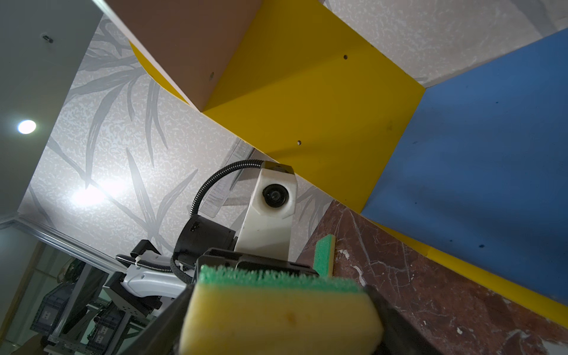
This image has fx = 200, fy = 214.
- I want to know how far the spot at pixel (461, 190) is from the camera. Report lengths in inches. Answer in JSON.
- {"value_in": 7.0}
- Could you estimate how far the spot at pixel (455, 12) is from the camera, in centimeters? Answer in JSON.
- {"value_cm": 39.2}
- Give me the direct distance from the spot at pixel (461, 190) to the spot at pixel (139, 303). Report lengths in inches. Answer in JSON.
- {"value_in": 19.0}
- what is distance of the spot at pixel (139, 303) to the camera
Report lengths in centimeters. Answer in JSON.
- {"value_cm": 35.0}
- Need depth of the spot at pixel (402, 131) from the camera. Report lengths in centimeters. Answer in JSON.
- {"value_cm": 29.6}
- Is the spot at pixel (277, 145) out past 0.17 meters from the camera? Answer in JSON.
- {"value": true}
